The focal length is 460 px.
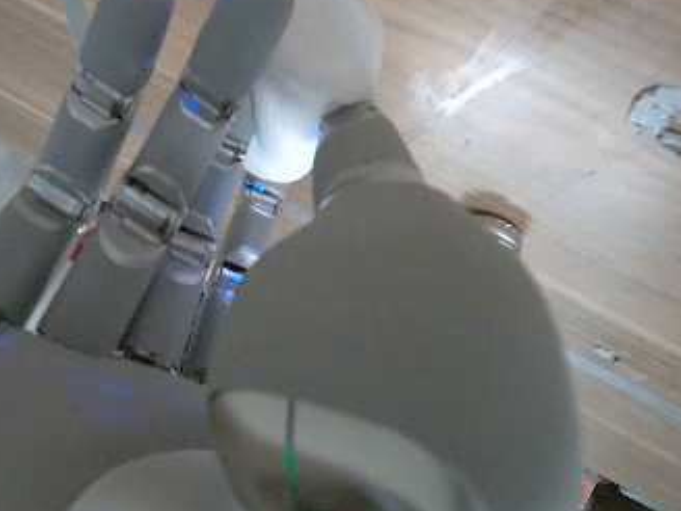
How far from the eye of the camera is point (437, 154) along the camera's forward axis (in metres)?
0.256

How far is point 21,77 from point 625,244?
437 millimetres

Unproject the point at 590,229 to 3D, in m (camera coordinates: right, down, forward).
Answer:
(0.118, -0.012, 0.268)

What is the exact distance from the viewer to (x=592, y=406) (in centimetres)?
48.4

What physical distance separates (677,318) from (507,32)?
8.04 inches

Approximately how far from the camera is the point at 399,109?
23.6 centimetres

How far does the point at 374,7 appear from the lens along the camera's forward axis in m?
0.191

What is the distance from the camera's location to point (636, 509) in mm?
964

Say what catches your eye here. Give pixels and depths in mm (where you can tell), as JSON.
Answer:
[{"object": "small scrap", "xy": [665, 113], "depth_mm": 197}, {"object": "white bandage roll", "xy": [312, 52]}]

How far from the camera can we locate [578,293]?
0.324 metres

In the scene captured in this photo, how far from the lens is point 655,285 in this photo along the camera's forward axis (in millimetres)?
290

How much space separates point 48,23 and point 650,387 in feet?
1.590

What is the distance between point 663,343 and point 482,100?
0.696ft

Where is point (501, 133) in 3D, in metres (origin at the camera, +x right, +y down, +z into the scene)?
(0.067, -0.050, 0.230)

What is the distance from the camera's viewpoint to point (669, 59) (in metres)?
0.179
